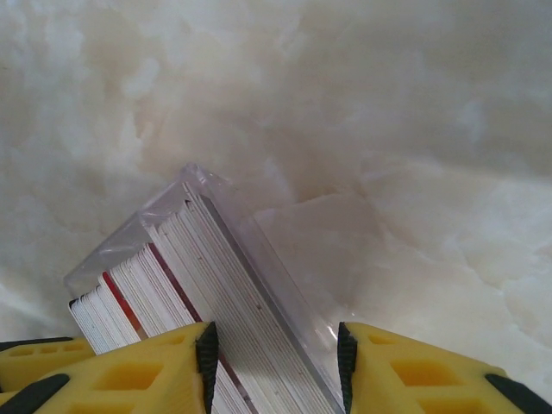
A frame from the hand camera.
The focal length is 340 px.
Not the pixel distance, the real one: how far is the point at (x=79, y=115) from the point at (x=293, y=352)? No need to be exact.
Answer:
Roughly 18 cm
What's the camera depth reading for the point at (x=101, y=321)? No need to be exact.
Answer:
Roughly 13 cm
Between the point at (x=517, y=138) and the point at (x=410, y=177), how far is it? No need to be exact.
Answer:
Roughly 4 cm
